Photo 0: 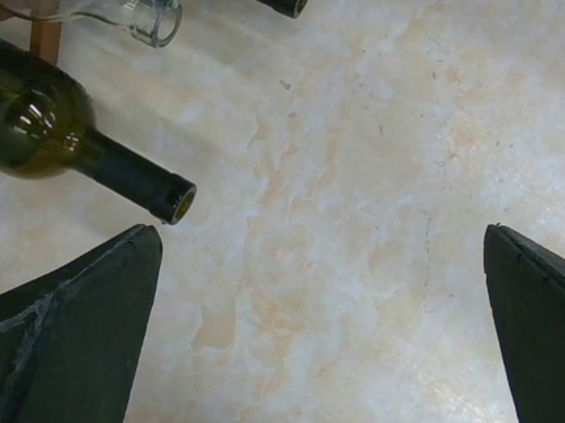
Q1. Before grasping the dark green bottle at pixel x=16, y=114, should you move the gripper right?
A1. nope

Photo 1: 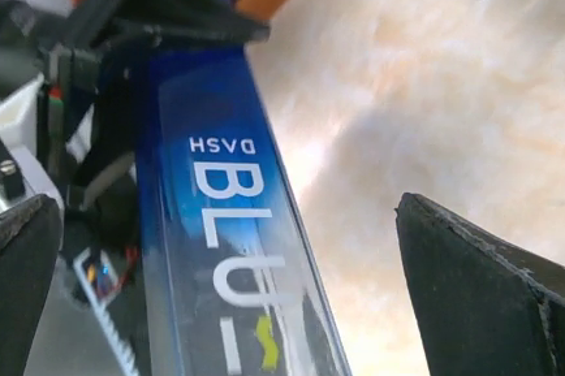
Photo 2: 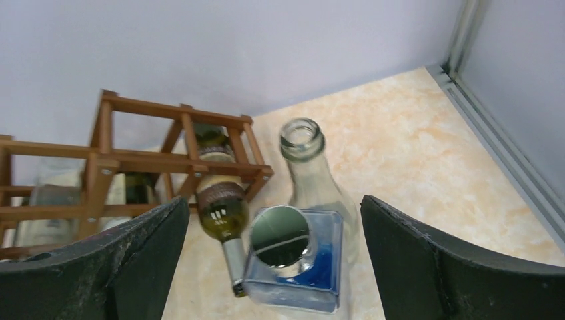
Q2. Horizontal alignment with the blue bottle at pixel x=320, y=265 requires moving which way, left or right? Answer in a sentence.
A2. The answer is right.

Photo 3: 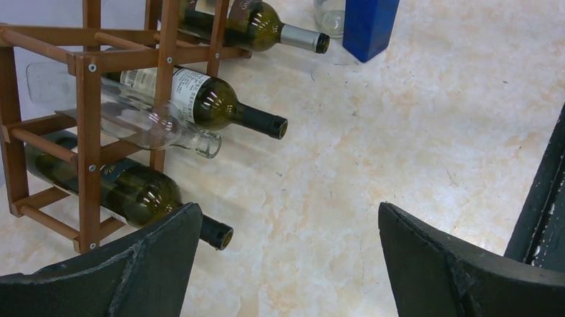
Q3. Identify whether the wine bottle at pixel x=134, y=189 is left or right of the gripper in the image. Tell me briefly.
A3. Looks like left.

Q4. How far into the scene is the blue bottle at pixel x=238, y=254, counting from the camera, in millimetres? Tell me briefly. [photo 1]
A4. Estimated at 212 mm.

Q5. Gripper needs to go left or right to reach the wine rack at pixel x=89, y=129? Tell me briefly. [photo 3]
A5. Confirmed: left.

